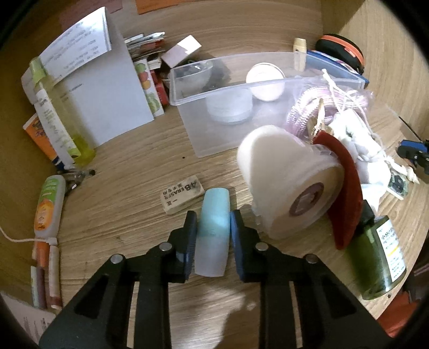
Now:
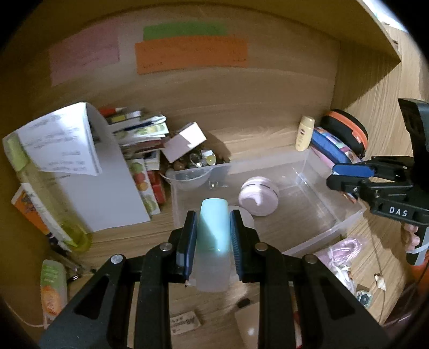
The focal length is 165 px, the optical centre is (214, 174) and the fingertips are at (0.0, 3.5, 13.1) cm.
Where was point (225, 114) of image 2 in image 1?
[218, 36]
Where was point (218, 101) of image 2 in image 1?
[210, 26]
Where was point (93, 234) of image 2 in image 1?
[99, 146]
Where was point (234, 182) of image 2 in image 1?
[235, 81]
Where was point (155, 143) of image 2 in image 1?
[156, 45]
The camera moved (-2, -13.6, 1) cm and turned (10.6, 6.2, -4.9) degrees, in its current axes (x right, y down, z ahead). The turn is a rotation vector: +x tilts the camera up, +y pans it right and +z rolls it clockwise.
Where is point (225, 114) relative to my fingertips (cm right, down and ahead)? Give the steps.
In image 1: (218, 36)
Lens distortion: too large to triangulate
Depth by eye ≈ 32.6 cm
Right of the camera ≈ 2.2 cm
Down from the camera ≈ -12.3 cm
Offset = (right, down, depth) - fingertips = (2.2, -12.3, 32.6) - (0.0, 3.5, 13.1) = (2.2, -15.8, 19.5) cm
Between the fingers? no
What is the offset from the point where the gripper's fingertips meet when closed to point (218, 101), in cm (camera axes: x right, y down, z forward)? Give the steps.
In image 1: (210, 26)
Lens distortion: too large to triangulate
Depth by eye ≈ 30.5 cm
Right of the camera ≈ 0.7 cm
Down from the camera ≈ -14.2 cm
Offset = (right, down, depth) - fingertips = (0.7, -14.2, 30.5) - (0.0, 3.5, 13.1) = (0.7, -17.7, 17.4) cm
Between the fingers? no
